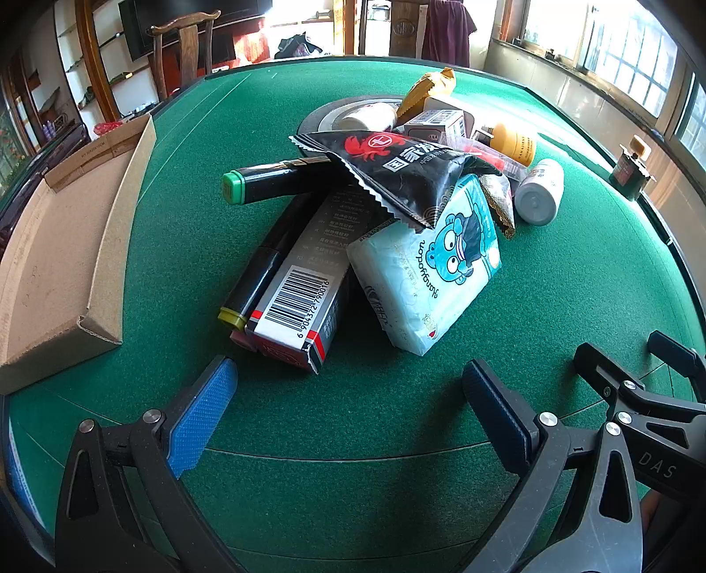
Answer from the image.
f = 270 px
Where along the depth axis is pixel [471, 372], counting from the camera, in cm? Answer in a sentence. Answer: From where the picture was taken, pixel [471, 372] is about 10 cm away.
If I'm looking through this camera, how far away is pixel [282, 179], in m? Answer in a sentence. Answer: The camera sees pixel [282, 179] at a depth of 0.11 m.
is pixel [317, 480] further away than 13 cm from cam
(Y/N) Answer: N
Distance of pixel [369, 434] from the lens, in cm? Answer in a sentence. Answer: Seen from the camera, pixel [369, 434] lies at a depth of 10 cm.
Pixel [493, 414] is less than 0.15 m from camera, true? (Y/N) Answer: Y
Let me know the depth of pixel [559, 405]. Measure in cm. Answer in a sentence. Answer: The z-distance from the camera to pixel [559, 405] is 10 cm.
